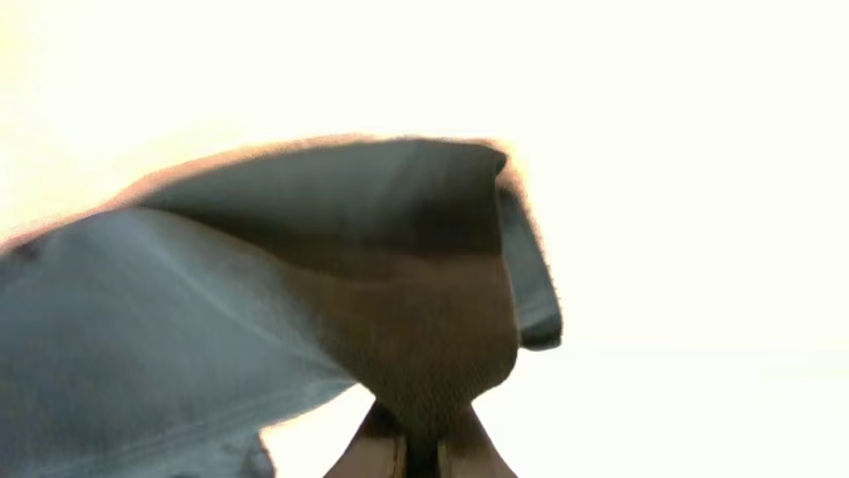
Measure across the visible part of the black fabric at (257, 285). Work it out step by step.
Real size ≈ 18.8 cm
Opposite edges: (234, 167), (284, 417)
Size in pixels = √((284 − 234)² + (417 − 167)²) = 255 px
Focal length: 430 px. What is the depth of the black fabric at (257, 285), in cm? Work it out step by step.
Distance = focal length × real size / size in pixels = 430 × 18.8 / 255 = 31.7 cm
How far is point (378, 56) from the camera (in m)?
0.26
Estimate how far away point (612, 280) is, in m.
0.26
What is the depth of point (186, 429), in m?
0.33
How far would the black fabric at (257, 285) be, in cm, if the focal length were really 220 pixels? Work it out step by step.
Distance = focal length × real size / size in pixels = 220 × 18.8 / 255 = 16.2 cm
